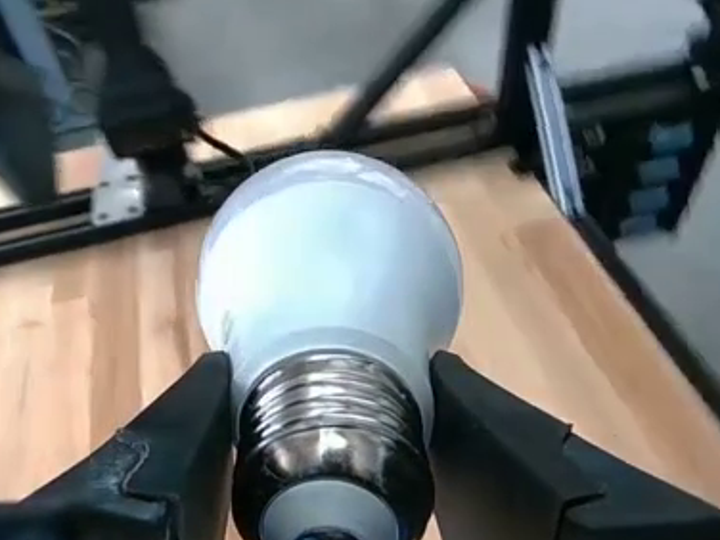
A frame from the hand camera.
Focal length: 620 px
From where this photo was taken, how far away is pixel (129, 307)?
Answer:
About 56.4 cm.
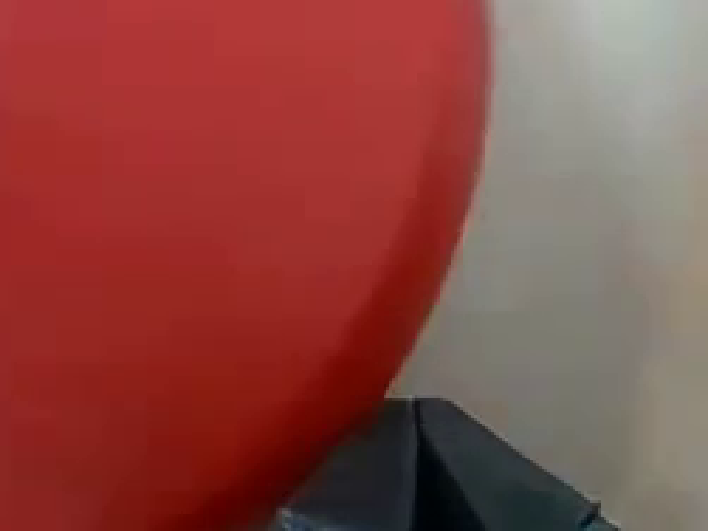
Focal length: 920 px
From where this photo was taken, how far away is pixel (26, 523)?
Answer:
About 8.5 cm.
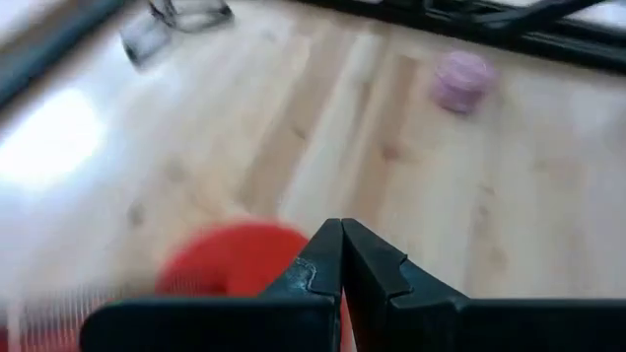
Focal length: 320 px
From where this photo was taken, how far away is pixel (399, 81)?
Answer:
About 38.4 cm.
